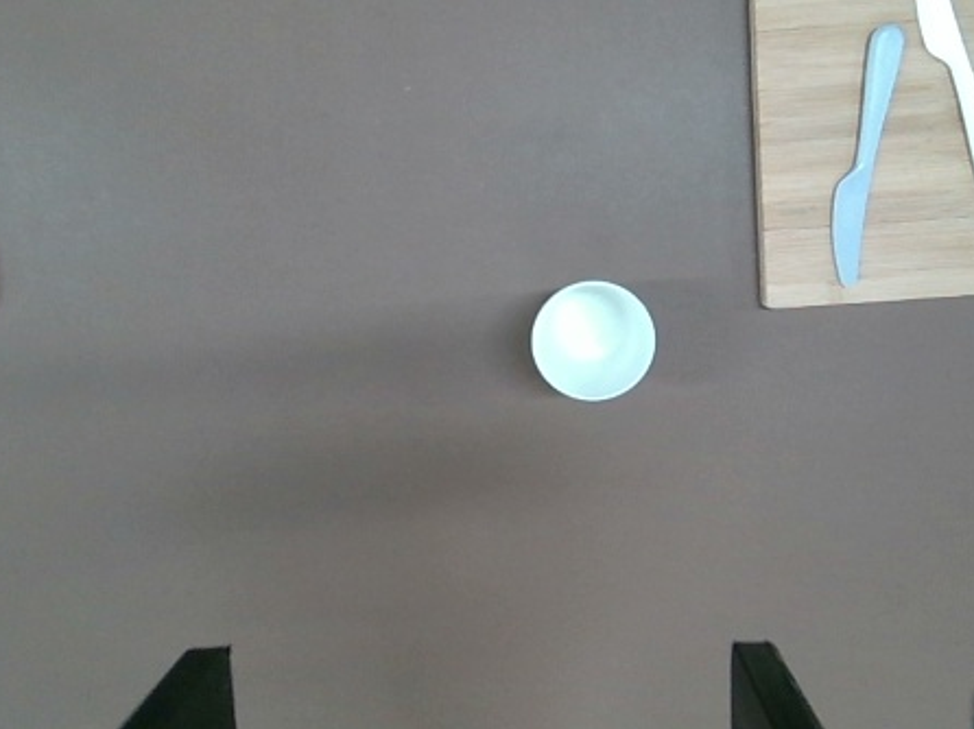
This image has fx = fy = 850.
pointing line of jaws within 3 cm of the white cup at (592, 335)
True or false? False.
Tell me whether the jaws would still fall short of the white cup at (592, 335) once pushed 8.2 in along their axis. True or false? True.
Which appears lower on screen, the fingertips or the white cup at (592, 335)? The fingertips.
